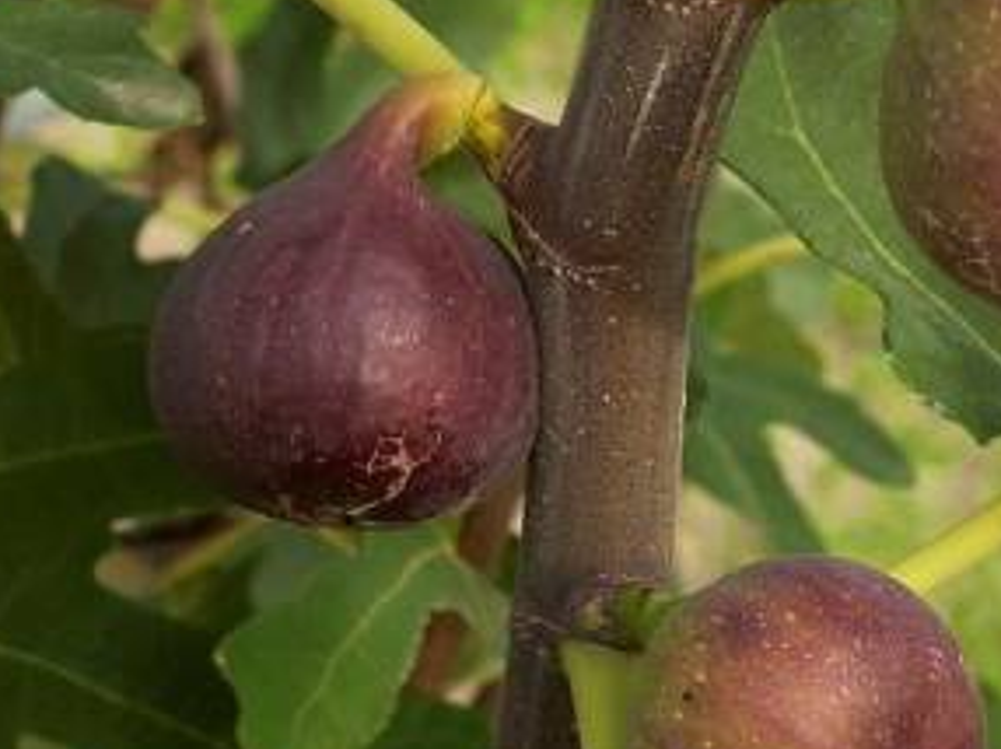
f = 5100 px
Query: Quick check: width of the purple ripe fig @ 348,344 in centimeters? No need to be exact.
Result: 5 cm.
